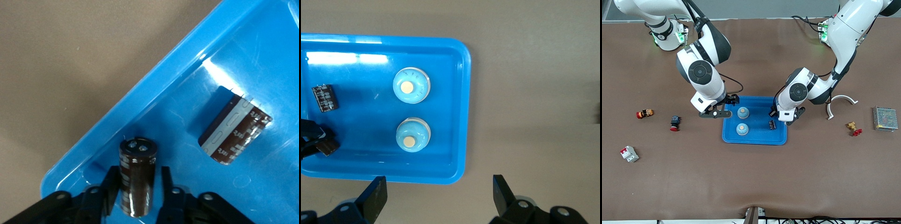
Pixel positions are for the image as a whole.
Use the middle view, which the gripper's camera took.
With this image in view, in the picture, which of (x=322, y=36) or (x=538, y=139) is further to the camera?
(x=538, y=139)

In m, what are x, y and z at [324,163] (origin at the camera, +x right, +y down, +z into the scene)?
(-0.256, 0.102, 0.360)

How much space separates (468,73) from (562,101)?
0.186 m

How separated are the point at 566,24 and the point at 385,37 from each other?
298 mm

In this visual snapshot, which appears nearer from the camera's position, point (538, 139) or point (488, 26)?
point (488, 26)

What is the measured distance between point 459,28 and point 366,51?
6.53 inches

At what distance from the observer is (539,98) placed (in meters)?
0.330

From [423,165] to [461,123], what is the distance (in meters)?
0.125

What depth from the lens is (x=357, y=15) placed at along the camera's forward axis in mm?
306

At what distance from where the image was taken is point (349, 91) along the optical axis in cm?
33.5

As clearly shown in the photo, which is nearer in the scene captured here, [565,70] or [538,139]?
[565,70]

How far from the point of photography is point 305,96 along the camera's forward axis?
0.336 m

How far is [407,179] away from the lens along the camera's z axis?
0.346 metres

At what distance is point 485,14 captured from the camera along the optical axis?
299 millimetres

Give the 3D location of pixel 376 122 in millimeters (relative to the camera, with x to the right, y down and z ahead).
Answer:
(-146, 19, 349)

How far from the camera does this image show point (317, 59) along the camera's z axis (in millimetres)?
322

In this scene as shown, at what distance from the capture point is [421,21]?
305 mm
